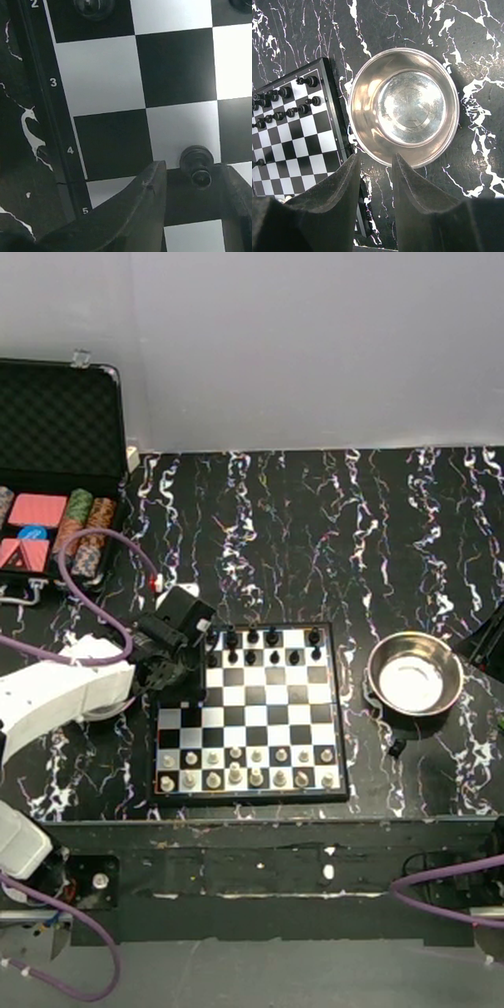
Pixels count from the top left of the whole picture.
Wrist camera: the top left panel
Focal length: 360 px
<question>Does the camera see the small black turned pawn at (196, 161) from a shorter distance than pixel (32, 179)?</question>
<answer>yes</answer>
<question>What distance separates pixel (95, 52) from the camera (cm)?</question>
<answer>~15.2 centimeters</answer>
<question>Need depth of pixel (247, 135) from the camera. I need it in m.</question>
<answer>~0.161 meters</answer>
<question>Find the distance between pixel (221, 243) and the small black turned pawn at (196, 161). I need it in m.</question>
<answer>~0.055 meters</answer>
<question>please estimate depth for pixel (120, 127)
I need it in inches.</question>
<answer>~6.5 inches</answer>
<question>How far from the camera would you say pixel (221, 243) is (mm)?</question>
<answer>~186 millimeters</answer>
